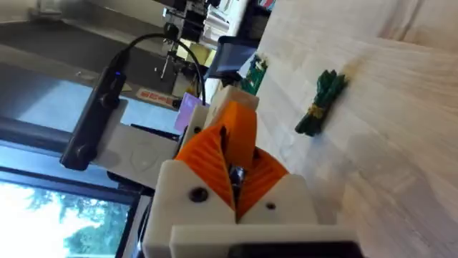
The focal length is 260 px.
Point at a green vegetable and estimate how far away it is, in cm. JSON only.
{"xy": [322, 104], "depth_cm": 37.0}
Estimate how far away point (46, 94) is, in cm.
335.2
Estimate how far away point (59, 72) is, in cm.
338.4
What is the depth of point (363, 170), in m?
0.282
